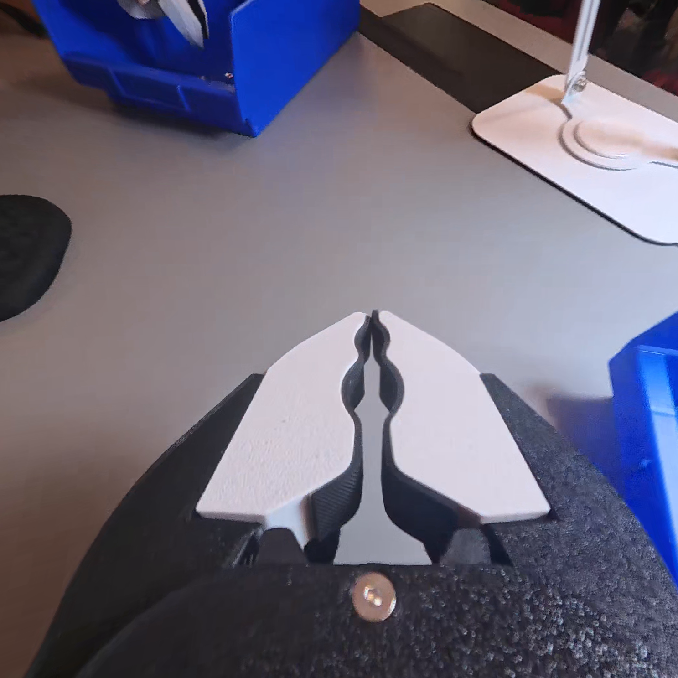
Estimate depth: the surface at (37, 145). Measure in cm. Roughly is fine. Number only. 40
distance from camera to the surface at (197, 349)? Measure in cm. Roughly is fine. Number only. 26
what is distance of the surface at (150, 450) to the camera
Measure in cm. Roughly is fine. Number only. 23
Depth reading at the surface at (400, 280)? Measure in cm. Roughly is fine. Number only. 28
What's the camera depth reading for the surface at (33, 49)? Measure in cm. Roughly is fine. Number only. 51
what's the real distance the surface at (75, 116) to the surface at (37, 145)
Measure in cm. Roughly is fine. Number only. 5
